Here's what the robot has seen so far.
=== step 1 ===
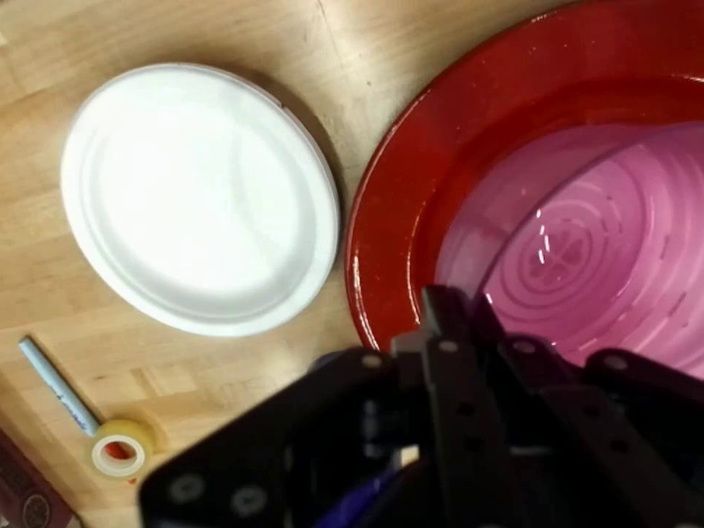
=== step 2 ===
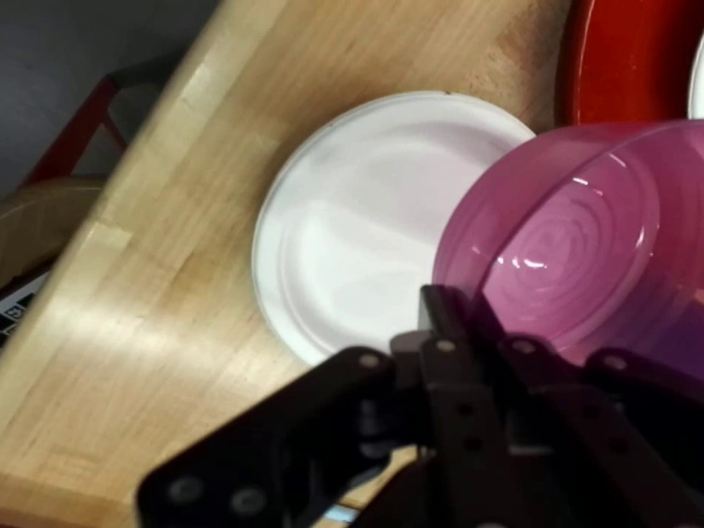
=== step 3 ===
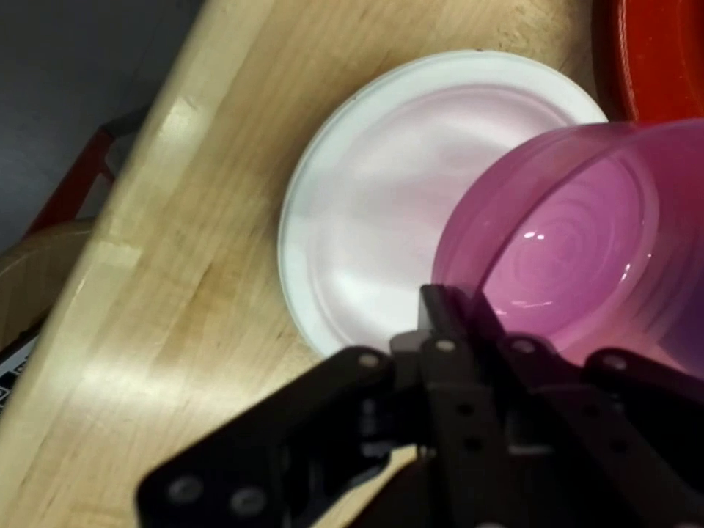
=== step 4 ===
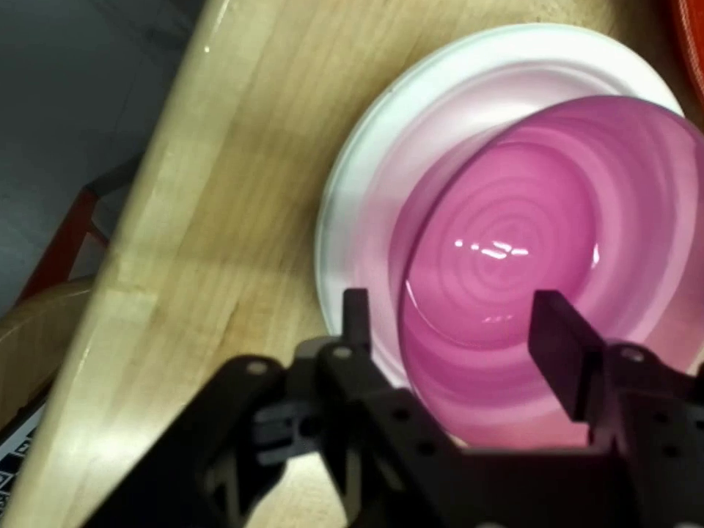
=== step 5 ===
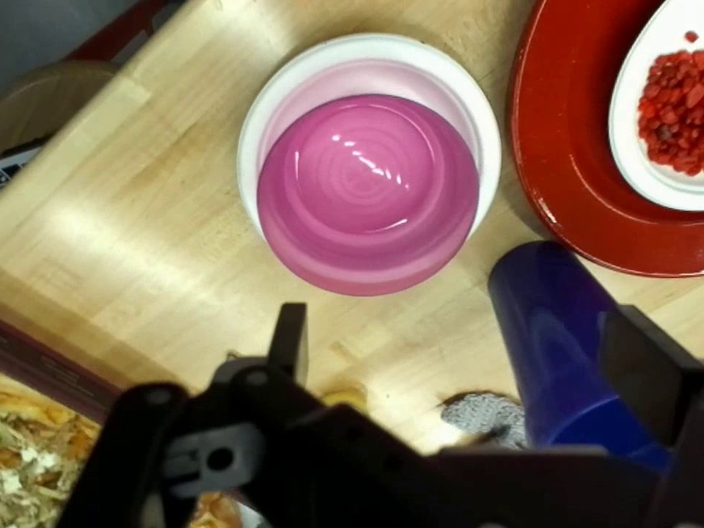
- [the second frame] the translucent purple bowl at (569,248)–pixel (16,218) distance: 54.1 centimeters
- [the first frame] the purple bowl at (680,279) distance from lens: 20.0 centimeters
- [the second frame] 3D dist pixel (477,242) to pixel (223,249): 14.2 centimeters
